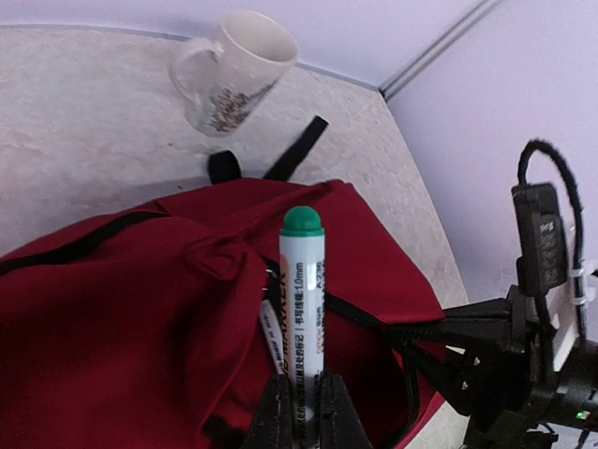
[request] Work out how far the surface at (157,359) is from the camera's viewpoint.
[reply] ~7 in
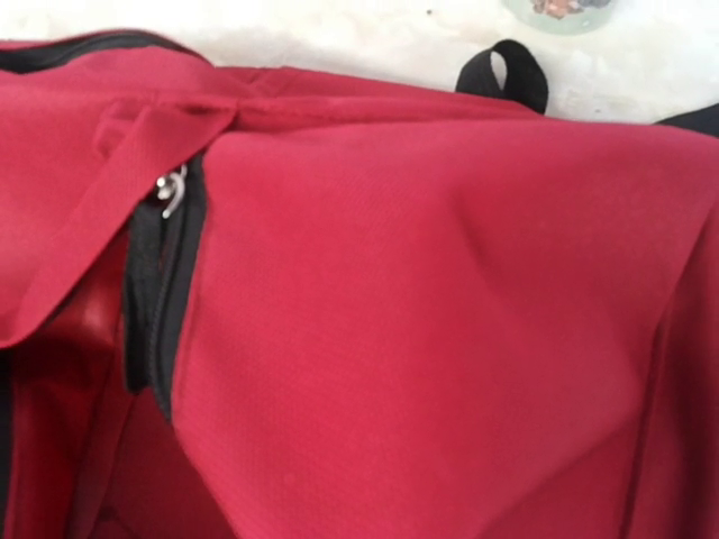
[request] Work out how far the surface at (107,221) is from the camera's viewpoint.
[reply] ~5 in
